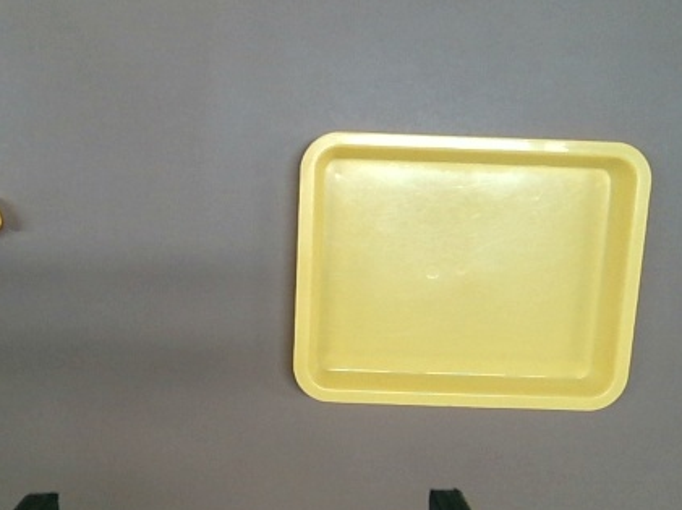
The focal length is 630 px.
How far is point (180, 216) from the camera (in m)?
0.629
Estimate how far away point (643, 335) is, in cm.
63.9
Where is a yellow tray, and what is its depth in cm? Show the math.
Location: (468, 264)
Edges: (298, 265), (638, 278)
Size in the image = √((638 − 298)² + (278 − 265)²) = 340 px
True size ≈ 33.0 cm
Depth = focal length × true size / size in the image = 630 × 33.0 / 340 = 61.1 cm
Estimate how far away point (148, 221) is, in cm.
63.0
